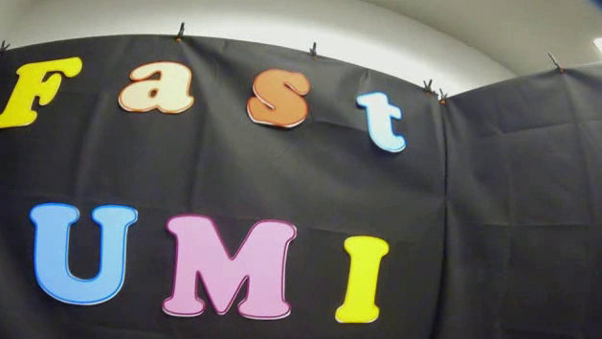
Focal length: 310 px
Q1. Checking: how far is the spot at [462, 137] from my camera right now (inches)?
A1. Roughly 45.9 inches

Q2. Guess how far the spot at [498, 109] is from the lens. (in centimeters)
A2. Roughly 103.6 centimeters

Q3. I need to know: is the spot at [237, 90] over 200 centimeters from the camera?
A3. No

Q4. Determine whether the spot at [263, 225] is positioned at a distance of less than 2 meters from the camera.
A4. Yes

